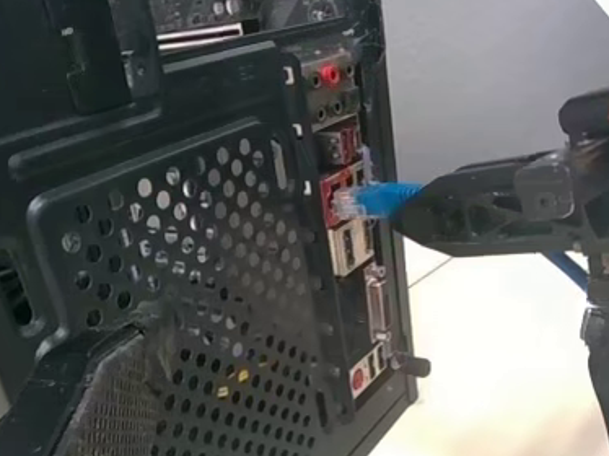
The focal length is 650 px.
- Depth of the plug located at (378, 199) from the viewer?
1. 2.5 cm
2. 5.4 cm
3. 24.6 cm
4. 11.5 cm
- 3. 24.6 cm
- What's the depth to the point at (311, 350)?
1. 25.3 cm
2. 48.1 cm
- 1. 25.3 cm
- Find the depth of the point at (13, 344).
1. 9.6 cm
2. 26.7 cm
3. 5.7 cm
4. 16.0 cm
- 4. 16.0 cm
- What's the camera's distance to the point at (245, 100)?
1. 13.2 cm
2. 21.8 cm
3. 8.0 cm
4. 4.8 cm
- 2. 21.8 cm
- Could you check if the point at (44, 318) is closer to the camera than 7.9 cm?
1. Yes
2. No
- 2. No
- how about the point at (127, 7), is it farther than 40 cm from the camera
1. Yes
2. No
- 2. No
